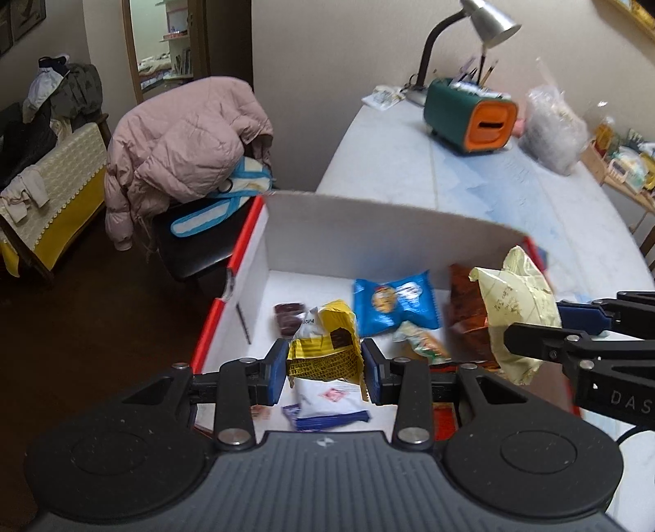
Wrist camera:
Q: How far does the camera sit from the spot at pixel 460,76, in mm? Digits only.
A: 513
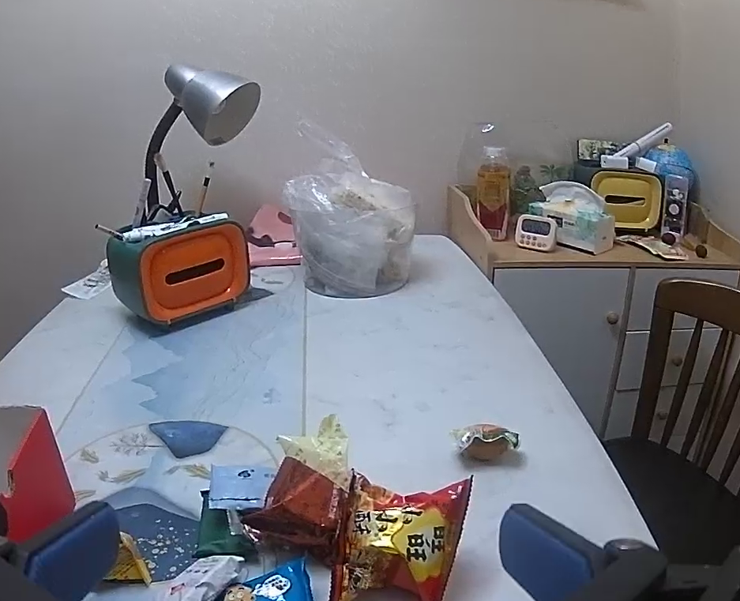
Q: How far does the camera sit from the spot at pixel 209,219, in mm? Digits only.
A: 857
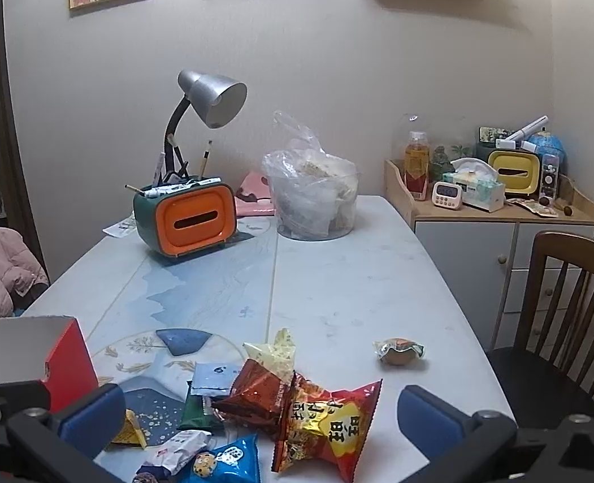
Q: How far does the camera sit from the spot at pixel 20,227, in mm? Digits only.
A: 2568
